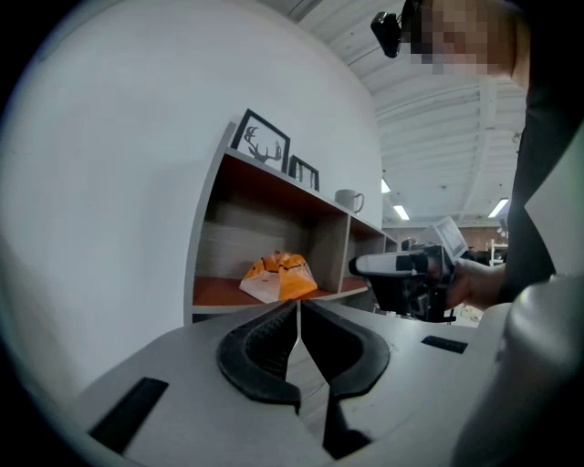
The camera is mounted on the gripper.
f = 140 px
Say which is more distant from the camera: point x=186, y=158 or point x=296, y=164. Answer: My answer is point x=296, y=164.
Point x=170, y=265 vs point x=257, y=226, which is nearer the lens? Answer: Point x=170, y=265 is the nearer one.
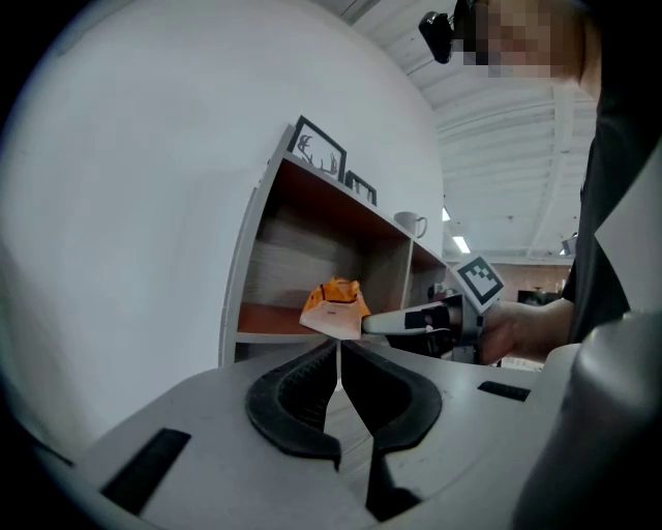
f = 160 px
Point x=228, y=169 vs point x=464, y=235, which is nearer the lens? Answer: Point x=228, y=169 is the nearer one.
